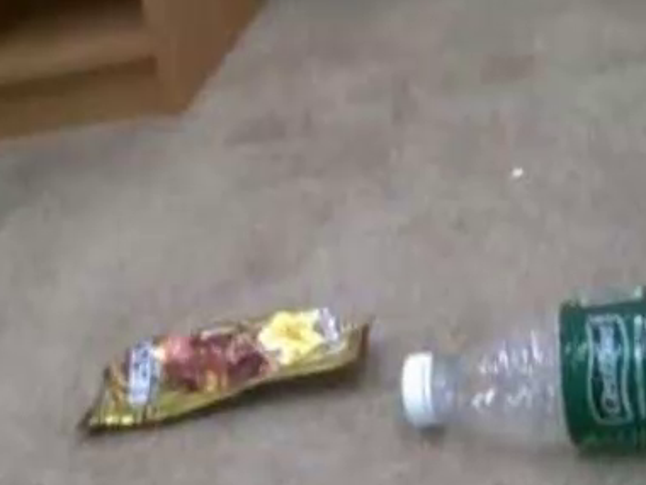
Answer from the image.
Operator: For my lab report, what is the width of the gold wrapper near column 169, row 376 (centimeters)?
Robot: 4.7 centimeters
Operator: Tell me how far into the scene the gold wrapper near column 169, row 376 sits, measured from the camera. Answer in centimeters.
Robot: 57.7 centimeters
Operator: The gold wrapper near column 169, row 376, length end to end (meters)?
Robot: 0.185 meters
